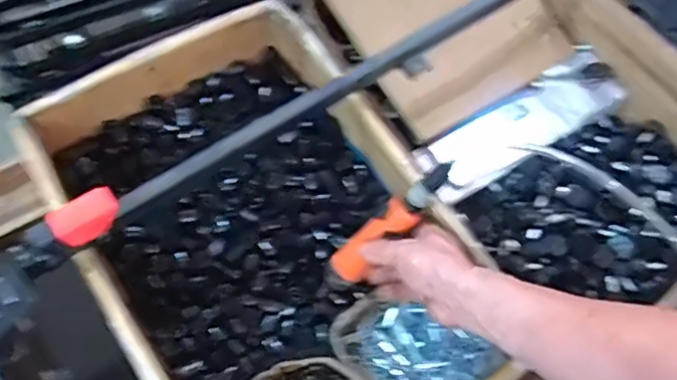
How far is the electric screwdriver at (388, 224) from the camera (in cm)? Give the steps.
Edges: (453, 162), (338, 277)
True size parallel to the image plane ≈ 17.6 cm
Size in pixels = sqrt((453 - 338)^2 + (277 - 162)^2) = 163 px
Focal length ≈ 660 px
Depth = focal length * true size / size in pixels = 660 * 17.6 / 163 = 71.3 cm
